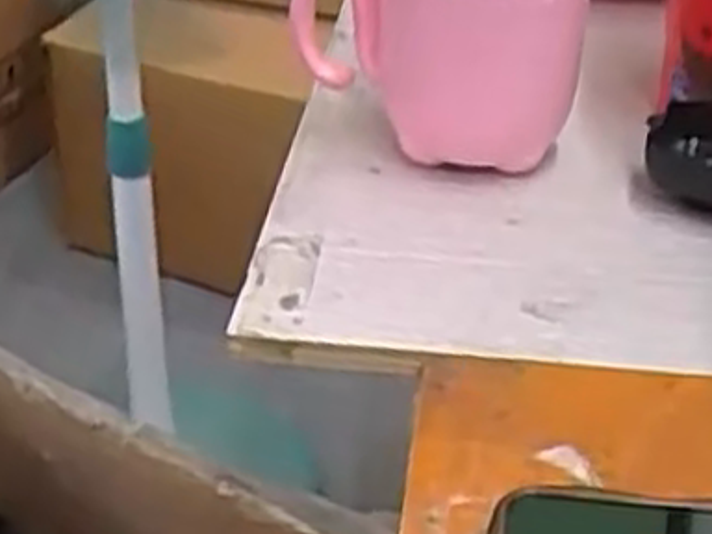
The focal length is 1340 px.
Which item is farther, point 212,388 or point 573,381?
point 212,388

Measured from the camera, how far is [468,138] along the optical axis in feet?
1.687

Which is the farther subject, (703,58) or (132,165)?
(132,165)

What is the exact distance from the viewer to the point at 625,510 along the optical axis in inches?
13.67

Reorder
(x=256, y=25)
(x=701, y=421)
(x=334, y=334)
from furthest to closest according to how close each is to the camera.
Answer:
(x=256, y=25), (x=334, y=334), (x=701, y=421)

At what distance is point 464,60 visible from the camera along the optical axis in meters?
0.496

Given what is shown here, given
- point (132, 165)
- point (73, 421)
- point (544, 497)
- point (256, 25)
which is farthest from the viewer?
point (256, 25)

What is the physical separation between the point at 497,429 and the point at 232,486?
1.311 feet

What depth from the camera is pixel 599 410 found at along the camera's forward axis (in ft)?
1.304

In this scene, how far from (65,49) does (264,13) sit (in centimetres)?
26.6

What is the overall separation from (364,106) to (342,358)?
150 mm

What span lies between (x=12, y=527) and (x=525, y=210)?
667mm

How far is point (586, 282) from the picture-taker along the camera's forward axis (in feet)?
1.490

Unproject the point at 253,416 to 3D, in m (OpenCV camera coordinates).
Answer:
(-0.122, 0.178, 1.610)

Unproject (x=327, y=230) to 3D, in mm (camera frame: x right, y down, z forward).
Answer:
(-10, -13, 481)

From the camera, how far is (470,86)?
1.651ft

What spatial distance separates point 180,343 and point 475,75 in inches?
49.01

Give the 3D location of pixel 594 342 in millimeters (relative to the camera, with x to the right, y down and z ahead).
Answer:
(77, 24, 430)

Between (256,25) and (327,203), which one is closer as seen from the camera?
(327,203)

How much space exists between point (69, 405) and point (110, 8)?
0.471 metres

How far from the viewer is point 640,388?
0.407 metres

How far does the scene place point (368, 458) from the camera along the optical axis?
5.104 ft

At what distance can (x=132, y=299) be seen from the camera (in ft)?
4.332
